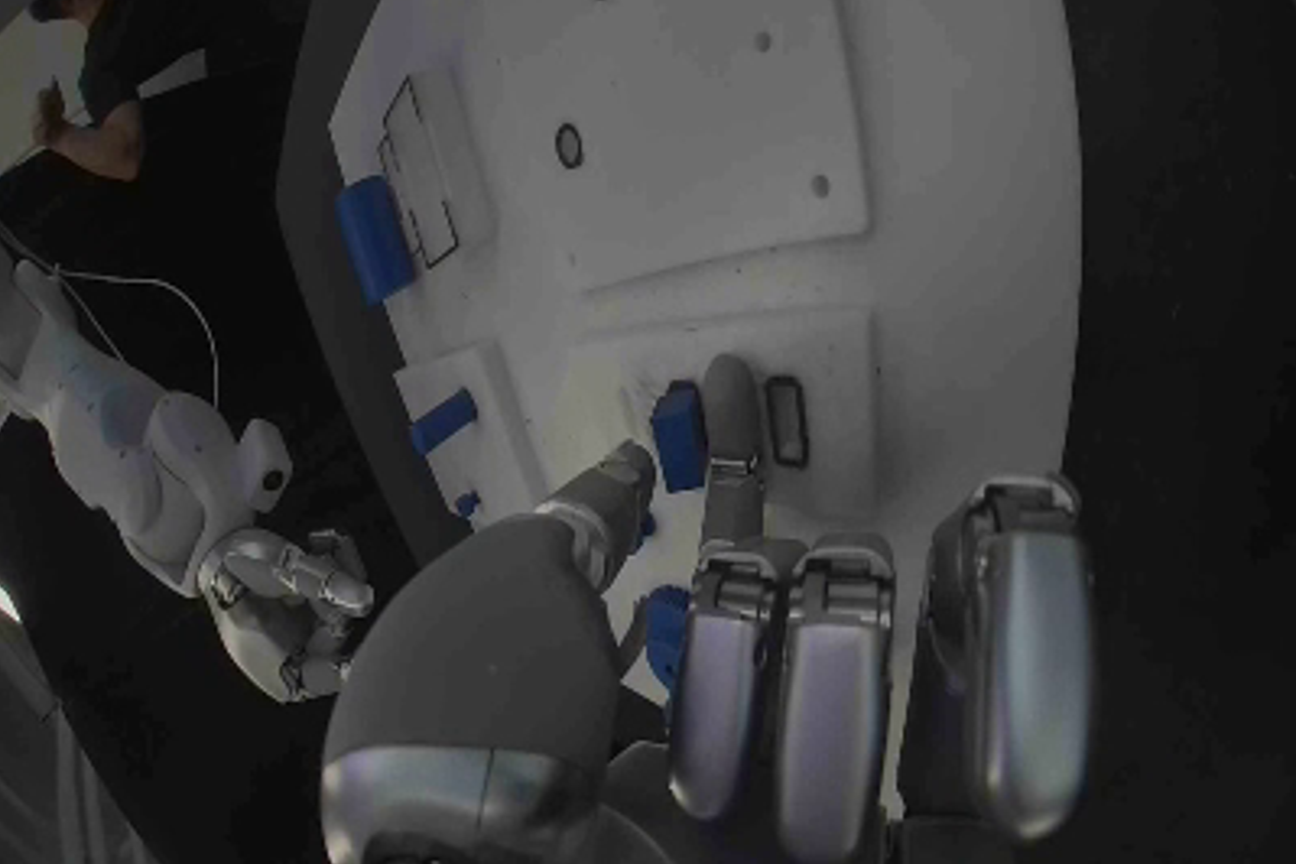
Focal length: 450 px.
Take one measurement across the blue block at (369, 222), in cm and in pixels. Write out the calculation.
Physical size ≈ 6.0 cm
Endpoints: (357, 184), (392, 293)
Size in pixels = √((392 - 357)² + (293 - 184)²) = 114 px
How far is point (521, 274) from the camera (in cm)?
18.8
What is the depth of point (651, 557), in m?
0.226
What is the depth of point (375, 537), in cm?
72.4
